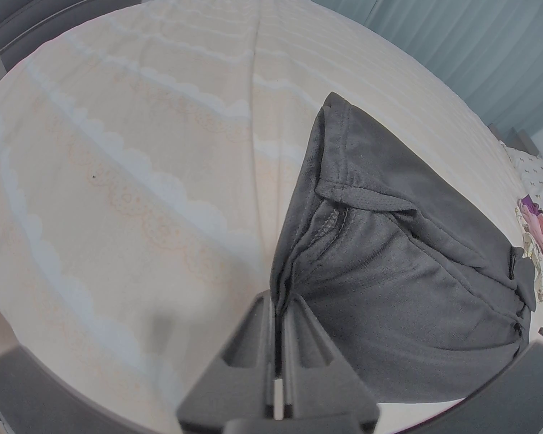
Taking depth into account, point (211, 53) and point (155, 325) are 258 millimetres apart.
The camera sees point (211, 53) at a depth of 165 millimetres.
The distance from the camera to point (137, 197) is 93 millimetres.
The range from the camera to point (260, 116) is 138 millimetres.
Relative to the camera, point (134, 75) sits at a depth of 126 millimetres.
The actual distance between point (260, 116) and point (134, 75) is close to 137 millimetres.
